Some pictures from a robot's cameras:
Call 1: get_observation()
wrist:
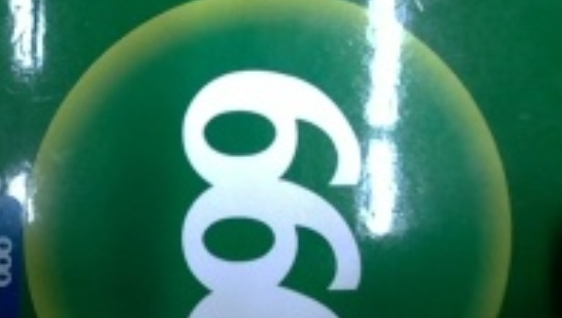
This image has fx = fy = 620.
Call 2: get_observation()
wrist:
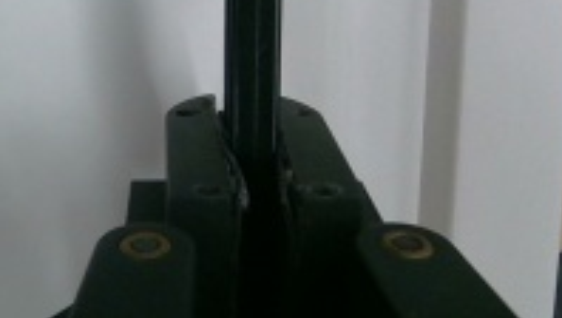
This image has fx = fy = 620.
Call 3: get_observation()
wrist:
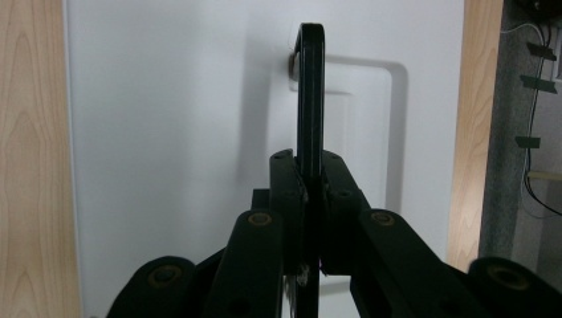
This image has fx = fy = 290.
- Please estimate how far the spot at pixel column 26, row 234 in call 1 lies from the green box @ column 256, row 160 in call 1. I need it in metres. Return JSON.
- {"estimate_m": 0.029}
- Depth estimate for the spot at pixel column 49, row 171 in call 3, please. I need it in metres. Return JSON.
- {"estimate_m": 0.228}
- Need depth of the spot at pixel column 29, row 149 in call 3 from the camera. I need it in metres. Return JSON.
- {"estimate_m": 0.224}
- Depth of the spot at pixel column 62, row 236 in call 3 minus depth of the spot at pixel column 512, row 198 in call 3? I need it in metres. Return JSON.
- {"estimate_m": -0.952}
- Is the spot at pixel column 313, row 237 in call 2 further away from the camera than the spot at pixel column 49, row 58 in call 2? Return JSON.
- {"estimate": false}
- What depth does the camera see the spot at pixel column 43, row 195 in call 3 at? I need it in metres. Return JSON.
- {"estimate_m": 0.228}
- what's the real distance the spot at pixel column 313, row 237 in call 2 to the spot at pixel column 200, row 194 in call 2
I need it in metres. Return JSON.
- {"estimate_m": 0.015}
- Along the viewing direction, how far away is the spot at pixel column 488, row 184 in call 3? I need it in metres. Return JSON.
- {"estimate_m": 1.149}
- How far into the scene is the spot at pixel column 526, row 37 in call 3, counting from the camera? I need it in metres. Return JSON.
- {"estimate_m": 1.133}
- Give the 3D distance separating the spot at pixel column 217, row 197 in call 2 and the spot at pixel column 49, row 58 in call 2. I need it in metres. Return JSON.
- {"estimate_m": 0.203}
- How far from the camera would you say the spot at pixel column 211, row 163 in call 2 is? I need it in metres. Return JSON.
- {"estimate_m": 0.089}
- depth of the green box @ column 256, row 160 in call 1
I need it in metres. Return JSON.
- {"estimate_m": 0.073}
